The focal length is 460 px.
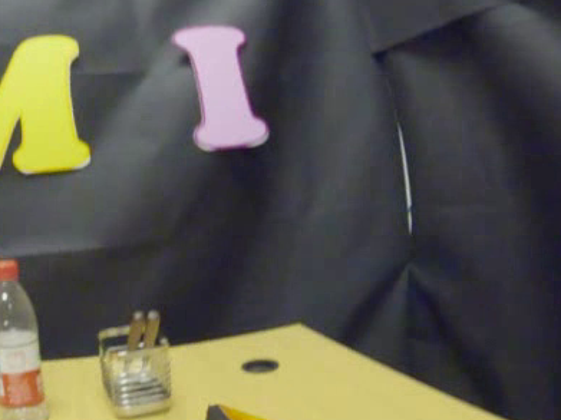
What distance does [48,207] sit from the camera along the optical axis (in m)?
0.780

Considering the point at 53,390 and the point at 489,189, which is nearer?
the point at 53,390

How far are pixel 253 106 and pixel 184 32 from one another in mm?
238

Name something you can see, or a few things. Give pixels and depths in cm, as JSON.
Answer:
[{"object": "bottle", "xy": [16, 347], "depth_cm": 41.9}, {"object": "utensil holder", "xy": [134, 376], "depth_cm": 48.9}]

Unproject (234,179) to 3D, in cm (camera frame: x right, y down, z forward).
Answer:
(-9.6, -7.3, 97.5)

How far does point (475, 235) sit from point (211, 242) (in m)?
0.576

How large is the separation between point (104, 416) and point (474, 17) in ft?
3.380

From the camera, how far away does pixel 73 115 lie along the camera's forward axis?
810 millimetres

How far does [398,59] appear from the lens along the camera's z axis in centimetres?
105.8

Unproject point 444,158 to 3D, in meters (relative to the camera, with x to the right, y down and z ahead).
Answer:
(0.382, -0.126, 0.996)

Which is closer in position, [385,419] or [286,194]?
[385,419]

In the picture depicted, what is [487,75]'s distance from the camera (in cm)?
84.5

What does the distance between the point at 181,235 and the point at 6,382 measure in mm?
535

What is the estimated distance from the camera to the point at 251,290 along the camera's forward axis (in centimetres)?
99.5

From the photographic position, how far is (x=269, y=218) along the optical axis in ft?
3.317

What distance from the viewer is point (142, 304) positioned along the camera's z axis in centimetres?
86.8

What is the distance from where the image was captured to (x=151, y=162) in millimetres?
875
